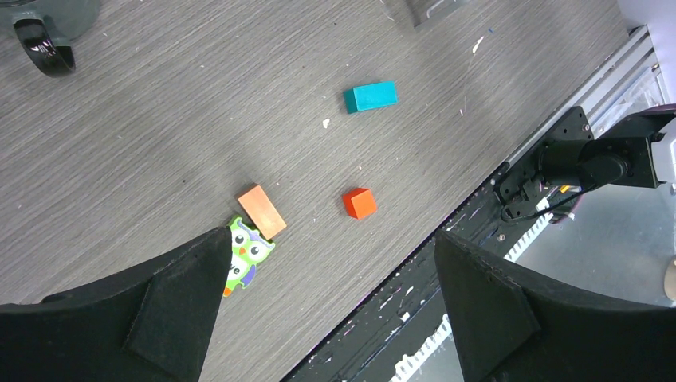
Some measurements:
<question>A curtain drawn across the picture starting from the right side would cover which first, the dark mug @ (48, 21) or the teal block @ (374, 95)?</question>
<answer>The teal block.</answer>
<question>If the wrist turned the camera toward the dark mug @ (48, 21), would it be turning left or right?</question>
<answer>Left.</answer>
<question>Rejecting the object shown higher in the frame, which of the dark mug @ (48, 21) or the teal block @ (374, 95) would be chosen?</question>
<answer>The teal block.</answer>
